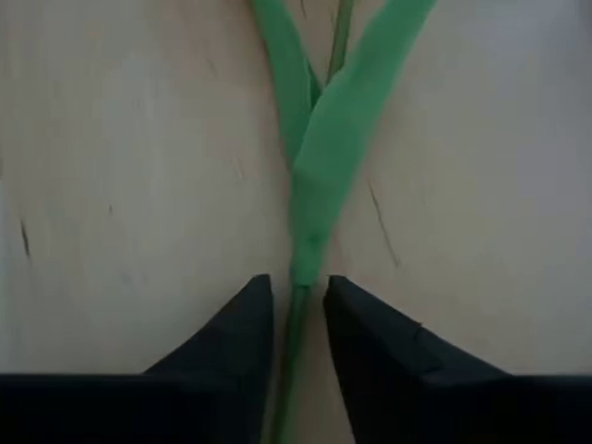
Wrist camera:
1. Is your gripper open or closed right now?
Slightly open.
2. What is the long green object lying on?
It is lying on a pale surface with a few dark marks.
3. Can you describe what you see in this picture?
A long green stem with flat, ribbon-like green strips lies on a pale surface with a few dark marks, and two black gripper fingers reach in from the bottom.
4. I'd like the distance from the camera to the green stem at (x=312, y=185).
10.8cm
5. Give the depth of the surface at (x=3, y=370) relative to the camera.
9.1cm
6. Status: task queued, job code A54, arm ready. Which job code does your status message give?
The job code is A54.
